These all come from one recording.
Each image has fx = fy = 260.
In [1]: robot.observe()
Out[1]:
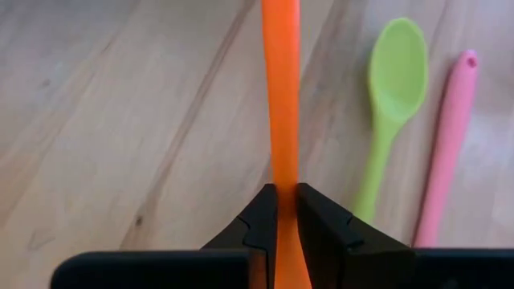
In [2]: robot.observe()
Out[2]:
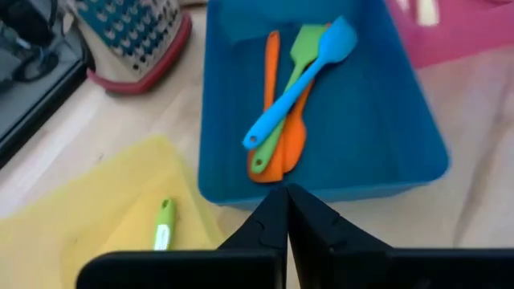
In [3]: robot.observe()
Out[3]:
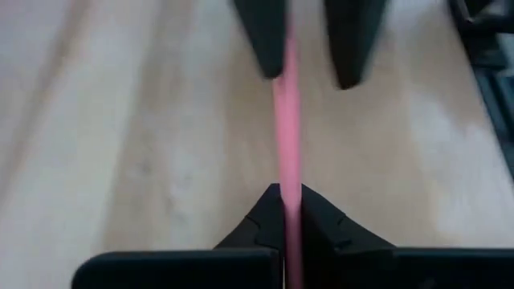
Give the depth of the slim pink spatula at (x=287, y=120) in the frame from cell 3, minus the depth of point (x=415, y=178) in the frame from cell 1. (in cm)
-5.0 cm
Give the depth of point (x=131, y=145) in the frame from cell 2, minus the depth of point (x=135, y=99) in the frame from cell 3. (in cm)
18.5 cm
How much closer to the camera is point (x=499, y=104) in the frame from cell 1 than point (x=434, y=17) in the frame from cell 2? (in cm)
13.4 cm
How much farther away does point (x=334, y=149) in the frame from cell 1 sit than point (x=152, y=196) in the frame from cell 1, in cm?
~2.2 cm
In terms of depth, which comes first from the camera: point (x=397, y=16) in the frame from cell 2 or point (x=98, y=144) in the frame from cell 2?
point (x=397, y=16) in the frame from cell 2
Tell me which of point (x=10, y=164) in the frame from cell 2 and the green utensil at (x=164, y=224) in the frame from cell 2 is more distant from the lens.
point (x=10, y=164) in the frame from cell 2
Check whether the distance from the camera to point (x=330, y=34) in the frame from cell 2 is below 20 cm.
no
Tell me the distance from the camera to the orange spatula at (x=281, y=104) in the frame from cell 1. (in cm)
~9.6 cm
